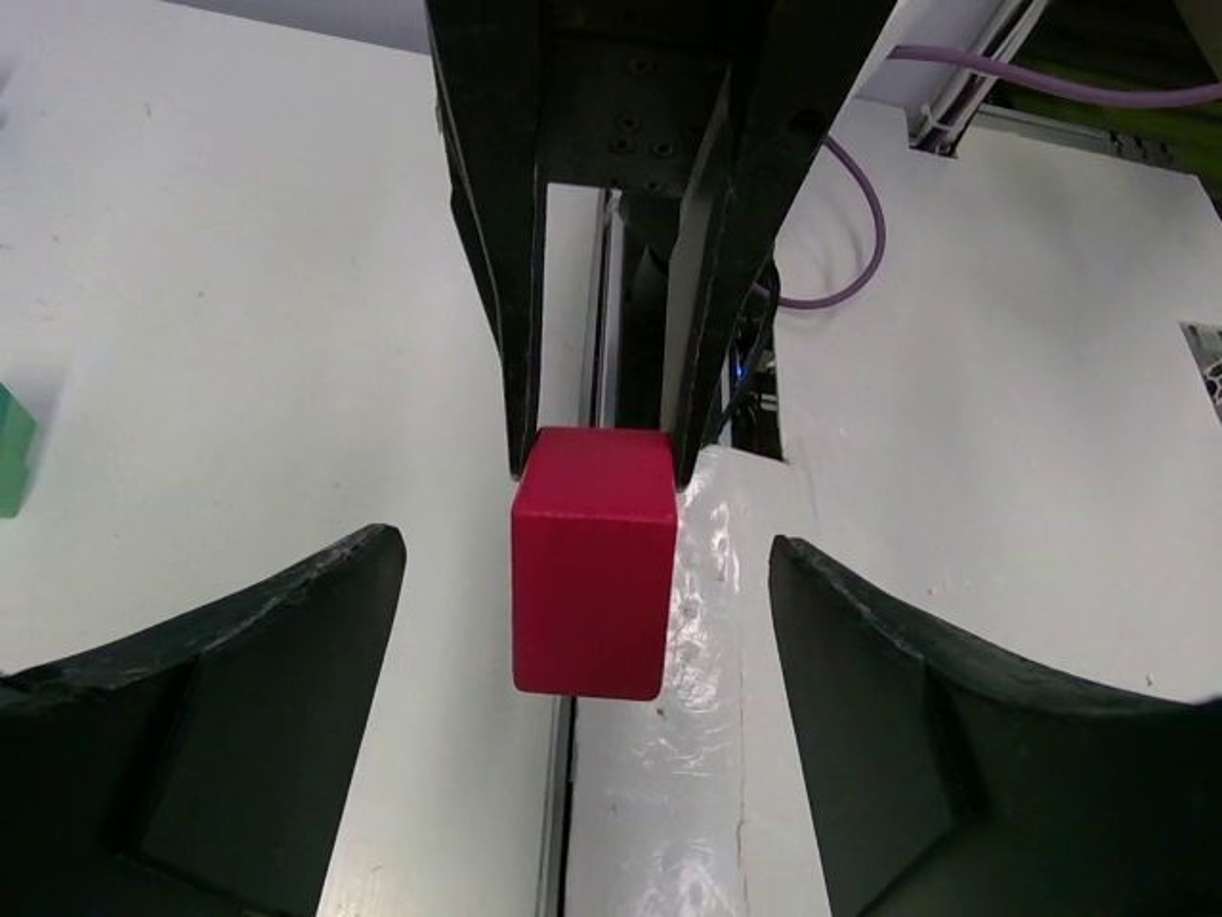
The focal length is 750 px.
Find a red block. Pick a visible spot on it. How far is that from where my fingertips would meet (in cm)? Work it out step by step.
Where the fingertips would meet: pixel (580, 549), depth ≈ 14.9 cm
Red block: pixel (596, 516), depth ≈ 13.7 cm
Forward = object depth - fingertip depth = 13.7 - 14.9 = -1.2 cm
Right of the fingertips ≈ 0.3 cm
Down from the fingertips ≈ -0.7 cm
Straight-line distance = √(forward² + right² + down²) = √((-1.2)² + 0.3² + (-0.7)²) = 1.4 cm
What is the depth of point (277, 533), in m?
0.41
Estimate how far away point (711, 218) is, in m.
0.15
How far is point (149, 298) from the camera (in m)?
0.47
